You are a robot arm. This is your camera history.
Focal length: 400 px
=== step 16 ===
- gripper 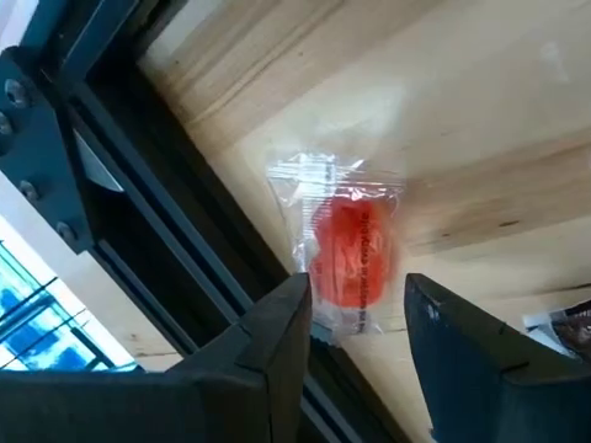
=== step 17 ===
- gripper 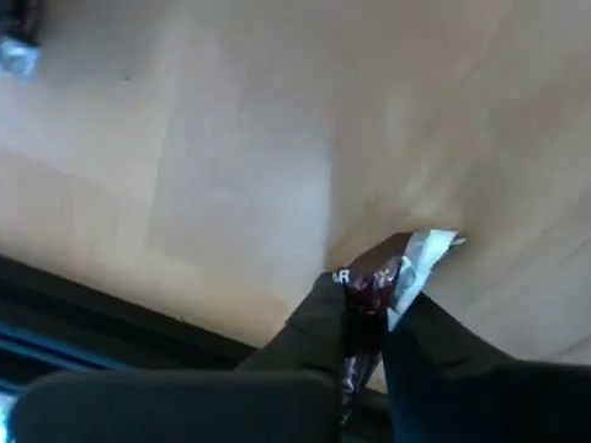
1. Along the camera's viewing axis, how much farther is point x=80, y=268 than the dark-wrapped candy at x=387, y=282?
4 centimeters.
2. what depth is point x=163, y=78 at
8 centimeters.
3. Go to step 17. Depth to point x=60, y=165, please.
10 centimeters.
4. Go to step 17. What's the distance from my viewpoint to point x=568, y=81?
6 centimeters.
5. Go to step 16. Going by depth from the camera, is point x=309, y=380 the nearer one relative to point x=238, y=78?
Nope.
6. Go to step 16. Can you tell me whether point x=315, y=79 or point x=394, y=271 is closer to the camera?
Point x=315, y=79.
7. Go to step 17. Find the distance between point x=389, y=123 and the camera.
8 centimeters.
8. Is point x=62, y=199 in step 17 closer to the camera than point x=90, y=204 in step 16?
Yep.
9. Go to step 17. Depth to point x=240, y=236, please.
11 centimeters.
